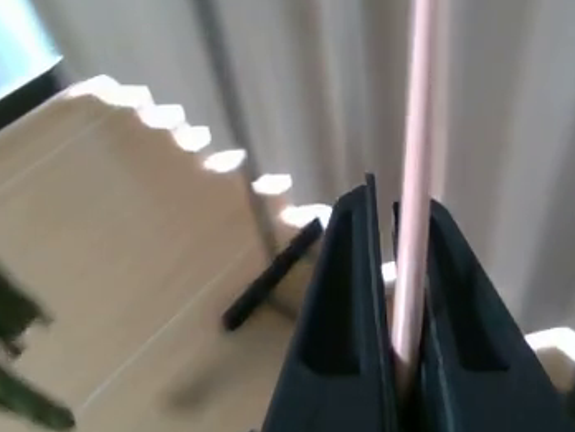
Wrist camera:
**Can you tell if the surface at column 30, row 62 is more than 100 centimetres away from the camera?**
yes

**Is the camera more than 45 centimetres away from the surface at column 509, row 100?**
yes

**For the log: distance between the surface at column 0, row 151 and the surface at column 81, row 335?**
80 centimetres

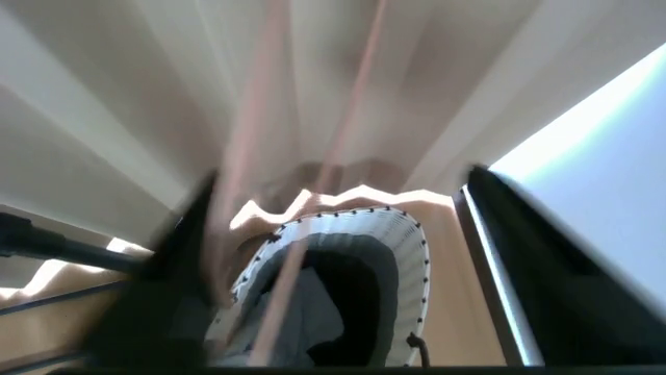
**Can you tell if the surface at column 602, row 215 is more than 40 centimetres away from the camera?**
yes

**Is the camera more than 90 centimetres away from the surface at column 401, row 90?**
no

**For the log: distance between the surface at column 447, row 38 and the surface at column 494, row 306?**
83 centimetres

